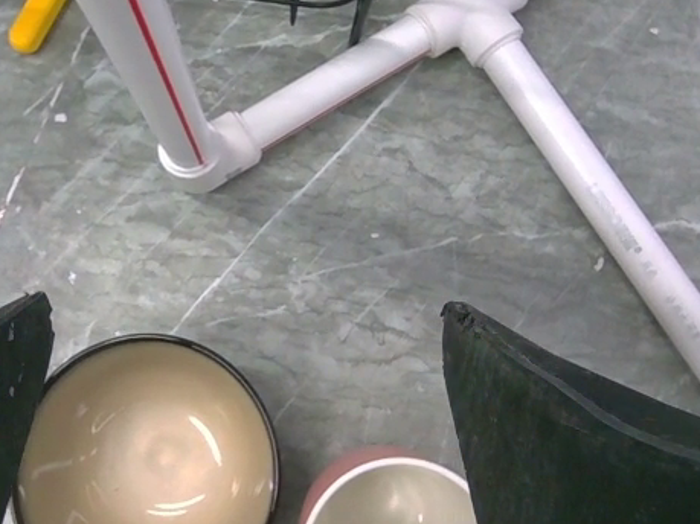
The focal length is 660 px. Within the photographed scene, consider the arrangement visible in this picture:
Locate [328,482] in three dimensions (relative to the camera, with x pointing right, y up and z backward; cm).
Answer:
(-1.0, -9.0, -27.6)

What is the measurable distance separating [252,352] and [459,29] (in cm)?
22.0

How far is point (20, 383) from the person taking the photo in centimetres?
12.7

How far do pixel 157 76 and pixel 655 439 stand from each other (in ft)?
0.634

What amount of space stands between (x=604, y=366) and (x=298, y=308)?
0.173 meters

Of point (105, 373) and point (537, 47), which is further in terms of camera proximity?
point (537, 47)

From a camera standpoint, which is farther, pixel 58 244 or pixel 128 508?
pixel 58 244

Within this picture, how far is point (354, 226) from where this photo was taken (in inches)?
15.28

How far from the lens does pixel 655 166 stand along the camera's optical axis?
412mm

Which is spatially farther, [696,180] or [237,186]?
[696,180]

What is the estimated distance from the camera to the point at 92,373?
0.309 m

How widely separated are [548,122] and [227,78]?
0.617ft

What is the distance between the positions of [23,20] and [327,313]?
9.97 inches

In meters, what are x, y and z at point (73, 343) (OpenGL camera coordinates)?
(-0.157, -0.047, -0.362)

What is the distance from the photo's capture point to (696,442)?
0.076 metres

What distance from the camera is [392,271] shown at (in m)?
0.386

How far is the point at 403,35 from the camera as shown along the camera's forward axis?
1.245 ft

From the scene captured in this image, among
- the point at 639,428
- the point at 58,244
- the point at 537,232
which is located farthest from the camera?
the point at 537,232

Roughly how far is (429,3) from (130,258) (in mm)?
228

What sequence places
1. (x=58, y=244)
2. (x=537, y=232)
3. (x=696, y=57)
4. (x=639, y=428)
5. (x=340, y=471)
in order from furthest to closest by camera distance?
(x=696, y=57), (x=537, y=232), (x=58, y=244), (x=340, y=471), (x=639, y=428)

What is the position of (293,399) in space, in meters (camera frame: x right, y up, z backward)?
(-0.032, -0.076, -0.370)

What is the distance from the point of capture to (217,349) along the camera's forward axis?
1.212 ft

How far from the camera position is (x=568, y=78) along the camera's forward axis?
0.416 metres
